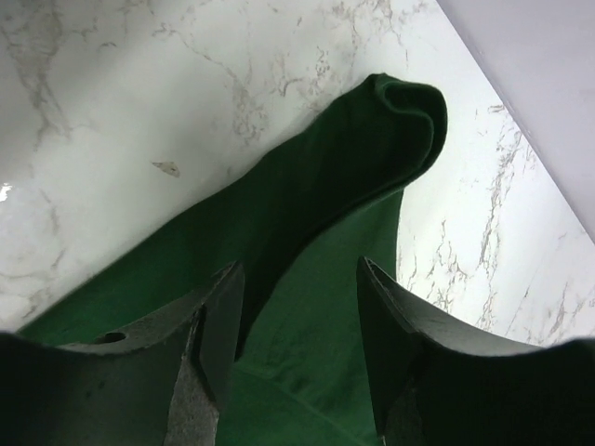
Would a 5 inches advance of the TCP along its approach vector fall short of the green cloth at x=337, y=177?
No

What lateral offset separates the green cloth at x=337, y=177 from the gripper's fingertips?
Right by 0.8 inches

